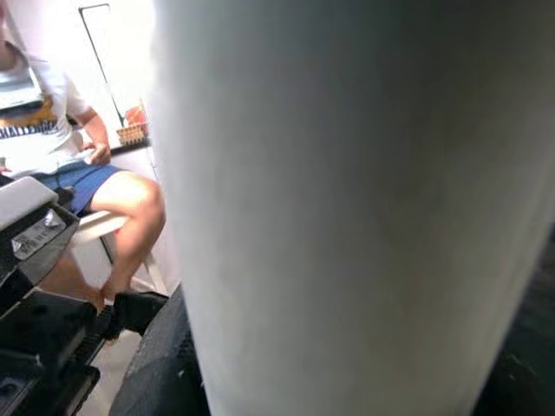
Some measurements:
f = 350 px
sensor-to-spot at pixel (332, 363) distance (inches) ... 2.4
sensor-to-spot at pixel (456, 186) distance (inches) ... 2.0
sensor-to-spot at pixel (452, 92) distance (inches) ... 1.8
